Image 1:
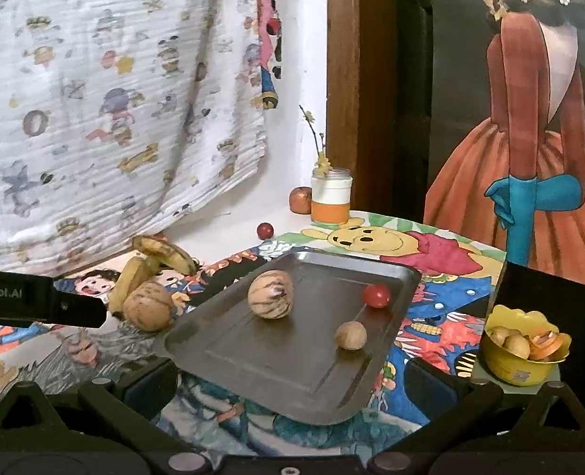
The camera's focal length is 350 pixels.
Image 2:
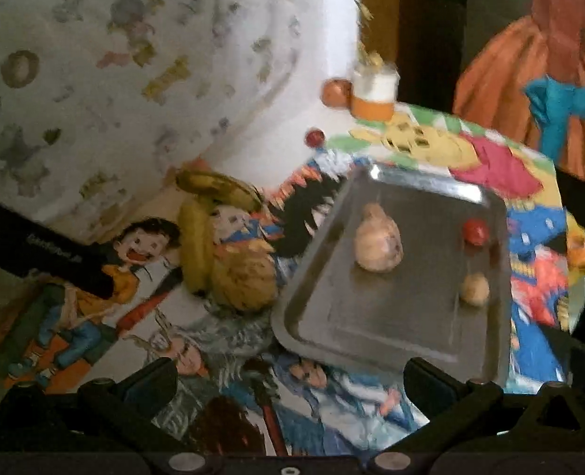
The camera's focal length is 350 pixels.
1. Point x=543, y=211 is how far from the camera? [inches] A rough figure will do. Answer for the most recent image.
Its depth is about 15 inches.
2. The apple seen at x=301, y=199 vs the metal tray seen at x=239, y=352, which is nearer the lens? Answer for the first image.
It's the metal tray.
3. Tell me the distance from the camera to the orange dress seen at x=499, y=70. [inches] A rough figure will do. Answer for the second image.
The depth is 26 inches.
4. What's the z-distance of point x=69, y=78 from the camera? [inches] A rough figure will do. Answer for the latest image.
Roughly 10 inches from the viewpoint.
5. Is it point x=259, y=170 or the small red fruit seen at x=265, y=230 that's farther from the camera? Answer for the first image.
Probably point x=259, y=170.
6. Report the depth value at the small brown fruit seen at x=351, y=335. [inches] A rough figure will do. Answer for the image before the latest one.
Looks like 12 inches.
